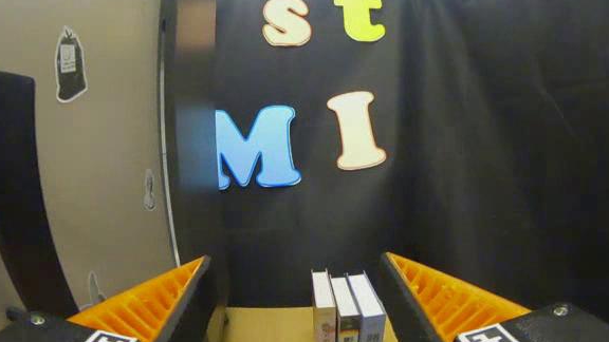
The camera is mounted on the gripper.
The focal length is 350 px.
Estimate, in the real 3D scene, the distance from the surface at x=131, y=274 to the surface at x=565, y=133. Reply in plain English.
Looks like 83.8 centimeters.
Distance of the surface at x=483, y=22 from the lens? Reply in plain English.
Roughly 82.4 centimeters from the viewpoint.
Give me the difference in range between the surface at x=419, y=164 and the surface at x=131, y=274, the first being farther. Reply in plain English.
About 78.2 centimeters.
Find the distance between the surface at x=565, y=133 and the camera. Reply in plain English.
Close to 59.9 centimeters.
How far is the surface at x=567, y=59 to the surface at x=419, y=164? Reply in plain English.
Around 60.9 centimeters, point to point.
